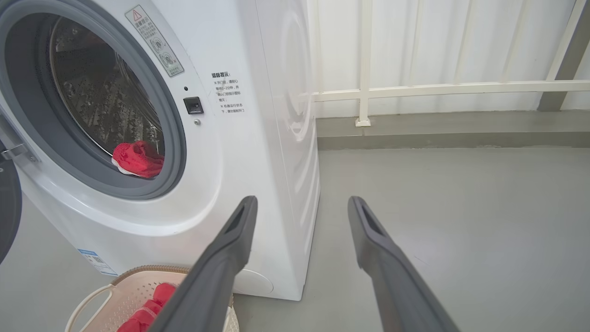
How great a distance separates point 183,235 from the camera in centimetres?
43.5

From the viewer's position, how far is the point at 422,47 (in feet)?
3.48

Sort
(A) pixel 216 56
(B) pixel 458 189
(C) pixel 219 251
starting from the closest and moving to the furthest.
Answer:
(C) pixel 219 251 → (A) pixel 216 56 → (B) pixel 458 189

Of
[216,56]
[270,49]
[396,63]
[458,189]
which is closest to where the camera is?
[216,56]

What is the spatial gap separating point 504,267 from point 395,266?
0.69 metres

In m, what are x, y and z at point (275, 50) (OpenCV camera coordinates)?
(-0.028, -0.160, 0.329)

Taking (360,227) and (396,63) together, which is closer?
(360,227)

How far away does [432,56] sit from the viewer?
1.07 metres

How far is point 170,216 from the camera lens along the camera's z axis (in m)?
0.44

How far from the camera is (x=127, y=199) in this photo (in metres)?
0.44

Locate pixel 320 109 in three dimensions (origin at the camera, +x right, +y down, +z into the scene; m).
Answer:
(0.146, -0.318, 1.323)

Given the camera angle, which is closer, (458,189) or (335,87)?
(458,189)

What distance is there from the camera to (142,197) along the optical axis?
42.7 centimetres

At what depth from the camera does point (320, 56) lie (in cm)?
116.1

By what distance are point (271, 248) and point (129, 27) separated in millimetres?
374

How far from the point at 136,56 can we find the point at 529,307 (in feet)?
2.74

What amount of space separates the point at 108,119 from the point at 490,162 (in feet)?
4.41

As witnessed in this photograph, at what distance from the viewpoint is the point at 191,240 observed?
0.44 meters

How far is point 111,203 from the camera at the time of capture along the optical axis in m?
0.46

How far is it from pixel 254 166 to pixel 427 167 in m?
0.86

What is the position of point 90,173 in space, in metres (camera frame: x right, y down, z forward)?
(-0.406, 0.015, 0.443)

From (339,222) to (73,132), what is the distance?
71.1 centimetres

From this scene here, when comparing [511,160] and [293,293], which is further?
[511,160]
